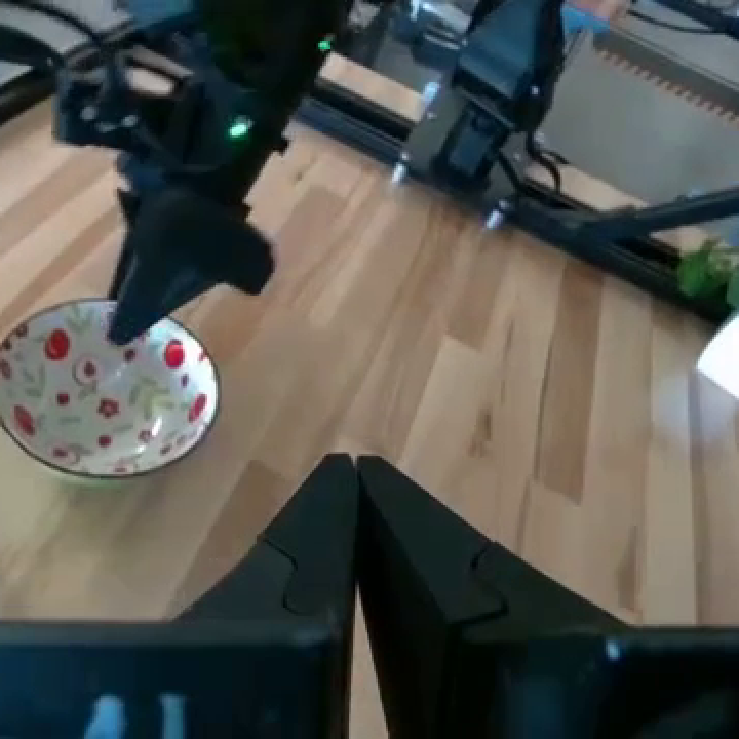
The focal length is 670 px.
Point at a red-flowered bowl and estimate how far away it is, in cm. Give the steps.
Location: (103, 407)
Endpoints: (103, 300), (103, 477)
Size in pixels = 477 - 300 = 177 px
Actual size ≈ 10.5 cm
Depth = focal length · actual size / size in pixels = 670 · 10.5 / 177 = 39.7 cm
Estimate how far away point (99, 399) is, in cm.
40.5
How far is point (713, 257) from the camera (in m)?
0.622
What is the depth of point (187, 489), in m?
0.395
